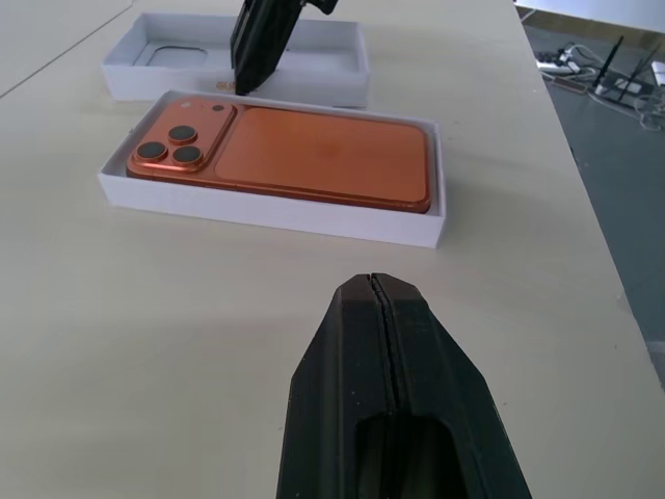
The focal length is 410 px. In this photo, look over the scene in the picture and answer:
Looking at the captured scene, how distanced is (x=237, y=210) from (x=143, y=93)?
0.478 feet

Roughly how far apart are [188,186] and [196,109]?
6.0 centimetres

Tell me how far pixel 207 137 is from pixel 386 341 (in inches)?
7.28

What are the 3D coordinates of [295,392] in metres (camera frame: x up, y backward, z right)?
(-0.022, -0.064, -0.006)

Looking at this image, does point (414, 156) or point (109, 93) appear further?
point (109, 93)

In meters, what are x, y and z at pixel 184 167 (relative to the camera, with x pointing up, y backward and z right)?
(0.041, -0.201, -0.073)

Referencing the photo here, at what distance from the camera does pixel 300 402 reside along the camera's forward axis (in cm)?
6.2

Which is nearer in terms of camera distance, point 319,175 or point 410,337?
point 410,337

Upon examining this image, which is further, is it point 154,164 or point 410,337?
point 154,164

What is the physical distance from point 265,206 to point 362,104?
0.441 feet

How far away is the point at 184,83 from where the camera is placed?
0.280m

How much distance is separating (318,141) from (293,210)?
0.155 feet

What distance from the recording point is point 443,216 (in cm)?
19.4

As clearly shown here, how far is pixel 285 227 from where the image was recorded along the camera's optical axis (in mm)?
212

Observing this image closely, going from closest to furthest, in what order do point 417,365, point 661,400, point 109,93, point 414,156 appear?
point 417,365 → point 661,400 → point 414,156 → point 109,93

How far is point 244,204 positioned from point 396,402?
160 millimetres

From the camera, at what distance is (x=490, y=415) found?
60 millimetres

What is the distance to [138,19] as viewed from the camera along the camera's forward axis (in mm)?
312

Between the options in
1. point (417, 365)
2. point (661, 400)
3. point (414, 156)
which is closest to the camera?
point (417, 365)

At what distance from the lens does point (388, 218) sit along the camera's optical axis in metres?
0.198

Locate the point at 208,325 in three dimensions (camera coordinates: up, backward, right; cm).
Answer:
(-3.1, -17.1, -5.2)

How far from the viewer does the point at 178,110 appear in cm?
23.2

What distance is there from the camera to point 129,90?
28.3 centimetres
